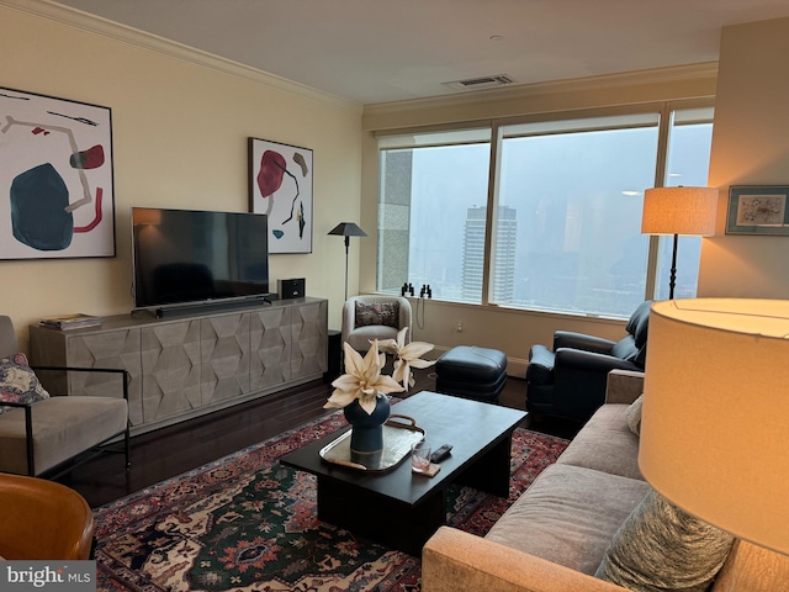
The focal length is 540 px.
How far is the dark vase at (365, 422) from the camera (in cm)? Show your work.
Endpoints: (379, 394), (379, 451)
True size ≈ 25.6 cm
Size in the image = 451 - 394 = 57 px
Distance = focal length × true size / size in the image = 540 × 25.6 / 57 = 242.5 cm
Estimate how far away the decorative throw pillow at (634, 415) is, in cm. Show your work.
Endpoints: (640, 395), (636, 436)
True size ≈ 20.1 cm
Size in the image = √((640 - 636)² + (436 - 395)²) = 41 px
Distance = focal length × true size / size in the image = 540 × 20.1 / 41 = 264.7 cm
